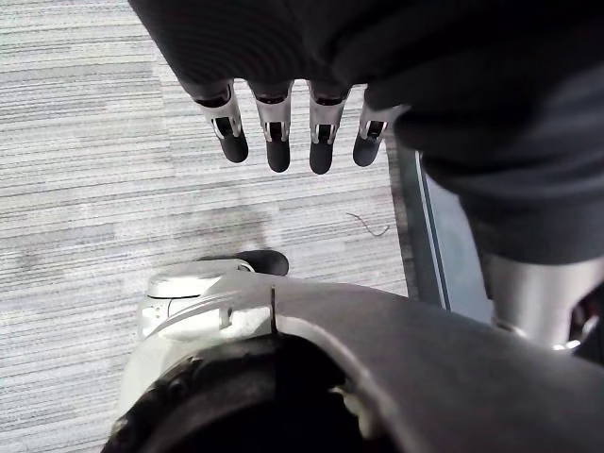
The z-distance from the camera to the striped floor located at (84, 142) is 539 millimetres.
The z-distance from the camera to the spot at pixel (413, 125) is 72 millimetres.
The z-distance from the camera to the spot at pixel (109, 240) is 535 millimetres.
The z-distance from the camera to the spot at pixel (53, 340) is 508 millimetres.
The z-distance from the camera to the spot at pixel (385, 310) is 92 millimetres.
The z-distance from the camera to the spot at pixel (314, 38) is 64 millimetres.
